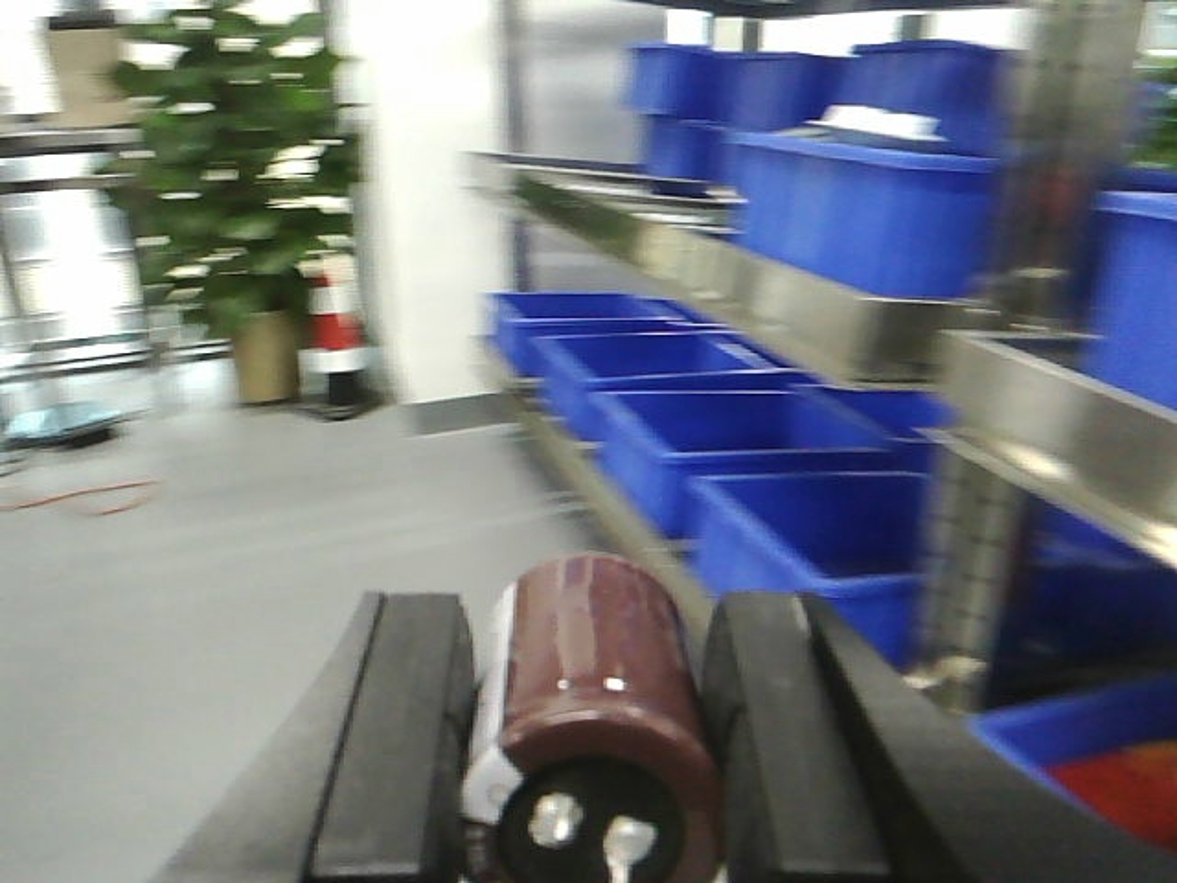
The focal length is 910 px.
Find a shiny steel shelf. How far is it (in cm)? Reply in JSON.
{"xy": [810, 304], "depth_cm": 99.7}
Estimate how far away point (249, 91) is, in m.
2.460
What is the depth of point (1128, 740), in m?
1.027
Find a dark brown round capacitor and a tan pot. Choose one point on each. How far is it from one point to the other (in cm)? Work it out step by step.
Dark brown round capacitor: at (598, 690), depth ≈ 10.1 cm
Tan pot: at (267, 359), depth ≈ 267.6 cm
Offset across the image ≈ 95.4 cm
Depth offset = 267.6 − 10.1 = 257.5 cm
Distance = √(offset across the image² + depth offset²) = √(95.4² + 257.5²) = 274.6 cm
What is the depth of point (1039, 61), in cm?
85.6
